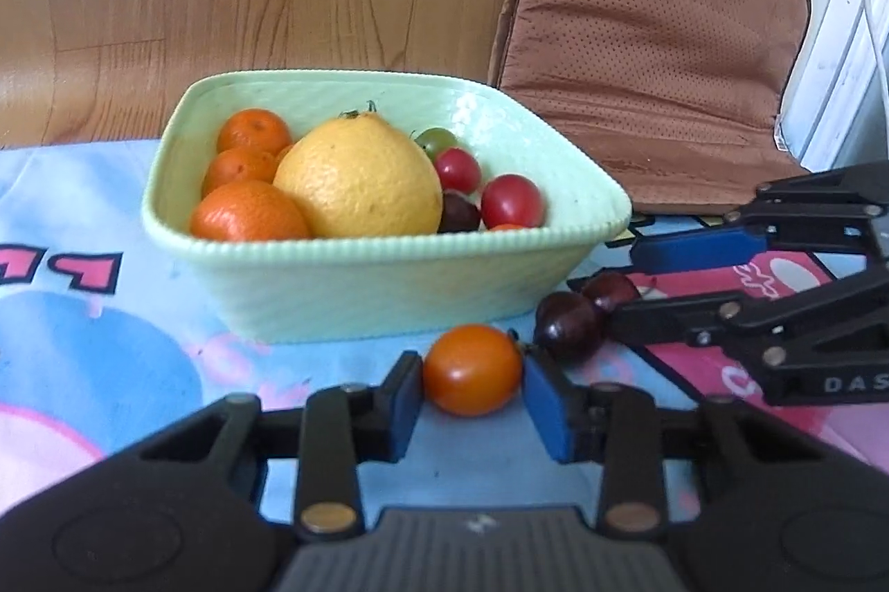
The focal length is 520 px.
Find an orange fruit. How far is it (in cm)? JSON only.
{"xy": [242, 209], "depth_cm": 13.9}
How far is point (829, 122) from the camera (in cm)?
51.0
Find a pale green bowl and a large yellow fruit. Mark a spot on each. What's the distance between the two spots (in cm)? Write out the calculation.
Pale green bowl: at (295, 291), depth ≈ 13.6 cm
Large yellow fruit: at (357, 178), depth ≈ 16.3 cm
Difference across the image ≈ 3.6 cm
Depth difference = 16.3 − 13.6 = 2.7 cm
Total distance = √(difference across the image² + depth difference²) = √(3.6² + 2.7²) = 4.5 cm
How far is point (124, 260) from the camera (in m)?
0.177
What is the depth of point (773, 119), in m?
0.512
